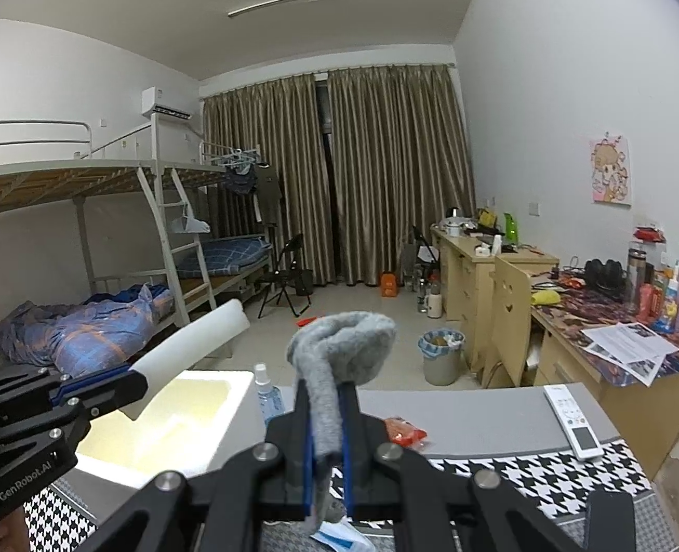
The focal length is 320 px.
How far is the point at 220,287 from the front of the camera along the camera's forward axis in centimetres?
270.5

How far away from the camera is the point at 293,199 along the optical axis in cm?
385.3

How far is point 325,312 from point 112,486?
2951mm

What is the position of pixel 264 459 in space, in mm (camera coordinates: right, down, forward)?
(-19, 47, 70)

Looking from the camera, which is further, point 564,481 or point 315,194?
point 315,194

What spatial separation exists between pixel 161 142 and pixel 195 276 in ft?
5.642

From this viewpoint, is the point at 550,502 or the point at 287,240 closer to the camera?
the point at 550,502

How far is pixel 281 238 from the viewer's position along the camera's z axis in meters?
3.992

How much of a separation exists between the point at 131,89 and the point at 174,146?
0.982 m

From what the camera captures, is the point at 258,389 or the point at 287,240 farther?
the point at 287,240

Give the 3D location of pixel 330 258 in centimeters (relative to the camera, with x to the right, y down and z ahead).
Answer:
(-10.9, -22.4, 398.6)

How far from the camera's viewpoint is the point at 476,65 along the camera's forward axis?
2527 millimetres

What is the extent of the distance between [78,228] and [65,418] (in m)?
2.813

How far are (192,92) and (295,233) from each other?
2540 mm

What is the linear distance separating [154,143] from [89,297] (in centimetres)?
141.9

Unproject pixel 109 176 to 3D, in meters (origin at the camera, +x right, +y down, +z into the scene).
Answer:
(-1.540, -0.727, 1.684)

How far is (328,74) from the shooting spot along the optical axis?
11.251ft

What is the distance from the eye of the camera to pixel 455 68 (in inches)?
125.86

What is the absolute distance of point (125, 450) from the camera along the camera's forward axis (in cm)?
26.0

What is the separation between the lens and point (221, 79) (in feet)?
11.897

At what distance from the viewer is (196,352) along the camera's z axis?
0.173 meters

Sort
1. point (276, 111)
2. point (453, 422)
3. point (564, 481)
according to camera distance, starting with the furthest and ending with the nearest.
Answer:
1. point (276, 111)
2. point (453, 422)
3. point (564, 481)

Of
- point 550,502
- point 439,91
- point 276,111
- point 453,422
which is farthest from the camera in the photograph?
point 276,111
